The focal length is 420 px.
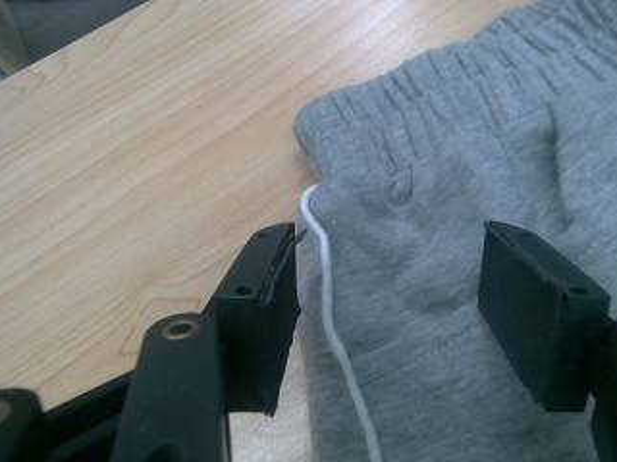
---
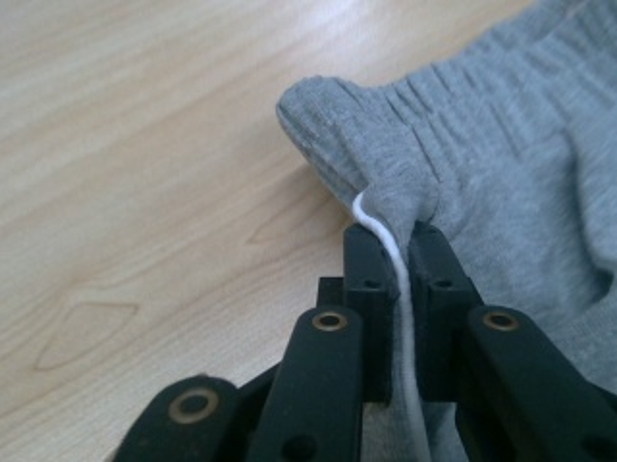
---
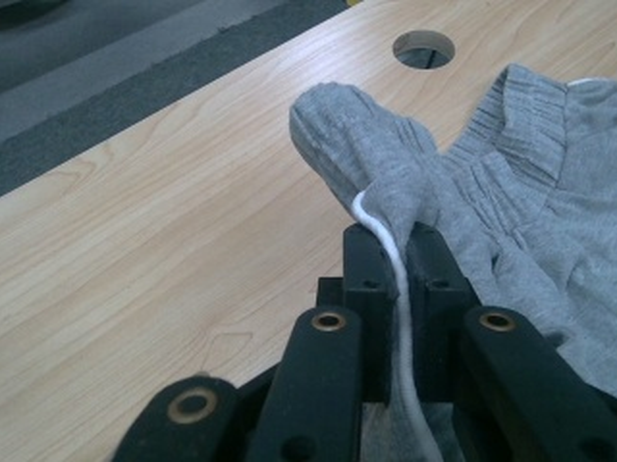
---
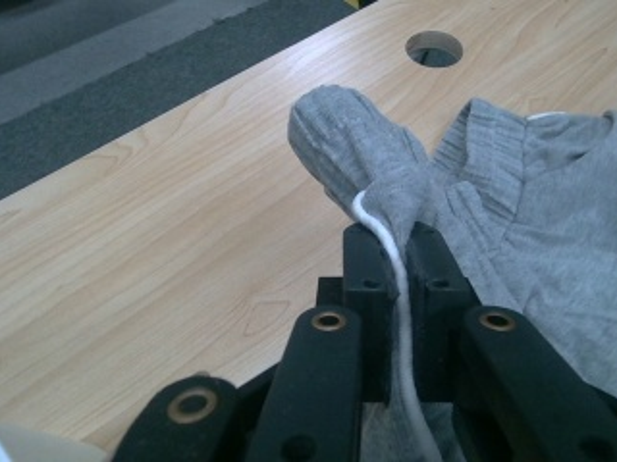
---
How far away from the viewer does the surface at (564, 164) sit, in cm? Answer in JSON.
{"value_cm": 26.3}
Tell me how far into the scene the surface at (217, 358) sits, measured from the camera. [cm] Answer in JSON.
{"value_cm": 23.5}
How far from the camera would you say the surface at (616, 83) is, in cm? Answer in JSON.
{"value_cm": 31.6}
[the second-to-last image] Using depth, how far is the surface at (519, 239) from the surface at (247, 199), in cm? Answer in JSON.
{"value_cm": 16.3}
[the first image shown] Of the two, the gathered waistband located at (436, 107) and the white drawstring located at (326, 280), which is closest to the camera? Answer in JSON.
{"value": "white drawstring"}
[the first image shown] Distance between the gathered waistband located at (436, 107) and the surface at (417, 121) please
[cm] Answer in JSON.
{"value_cm": 0.9}
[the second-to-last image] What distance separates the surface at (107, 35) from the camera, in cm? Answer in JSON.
{"value_cm": 141.7}
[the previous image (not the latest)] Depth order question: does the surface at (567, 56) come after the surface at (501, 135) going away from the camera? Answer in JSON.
{"value": true}
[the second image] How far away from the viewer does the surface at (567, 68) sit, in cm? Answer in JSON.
{"value_cm": 15.4}
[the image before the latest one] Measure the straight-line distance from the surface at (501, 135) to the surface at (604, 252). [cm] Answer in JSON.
{"value_cm": 9.3}
